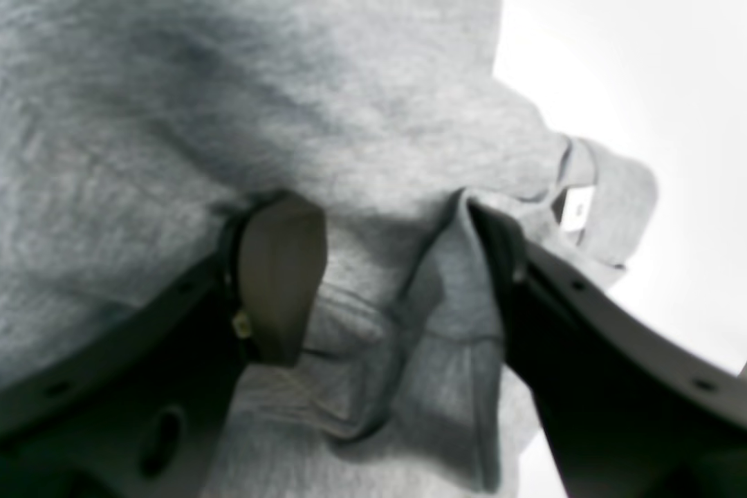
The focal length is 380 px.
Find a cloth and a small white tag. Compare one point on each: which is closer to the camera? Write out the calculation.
Cloth: at (141, 111), depth ~ 8.3 cm
Small white tag: at (577, 201), depth ~ 12.2 cm
Depths: 8.3 < 12.2
Closer: cloth
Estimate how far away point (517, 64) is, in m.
0.12
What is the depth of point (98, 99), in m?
0.08
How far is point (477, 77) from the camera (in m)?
0.10
